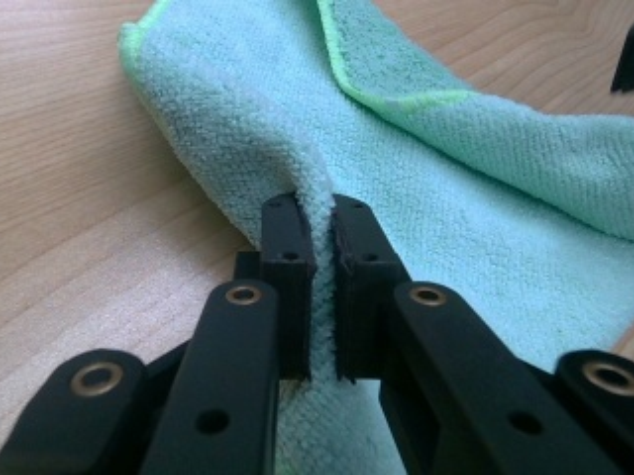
I'm trying to figure out if the spot at 504,353 or the green cloth at 498,187 is closer to the camera. Which? Answer in a sentence.
Answer:
The spot at 504,353 is in front.
Work out how far the green cloth at 498,187 is from the spot at 601,143. Measure in cm. Tell me briefly.
Answer:
roughly 3.8cm
In this image, is the spot at 587,341 over 30cm away from the camera? Answer yes or no.
Answer:
no
Based on this photo, what's the distance between the spot at 290,420 and the spot at 357,414 (cm)? Answer in a sentence.
Answer:
It comes to 1.5cm.
Taking 5cm as the threshold, is the spot at 290,420 beyond it from the camera? Answer yes or no.
Answer:
yes
Which of the two, the spot at 357,414 or the spot at 153,151, is further from the camera? Answer in a sentence.
Answer:
The spot at 153,151 is further away.
How far does the spot at 4,129 lie from the point of view of this shot (cm)? Tell me briefly.
Answer:
Depth: 12.8cm.
What's the distance between the spot at 587,341 and the spot at 504,353 (cm)? Tell me briefly.
Answer:
Just about 11.4cm.
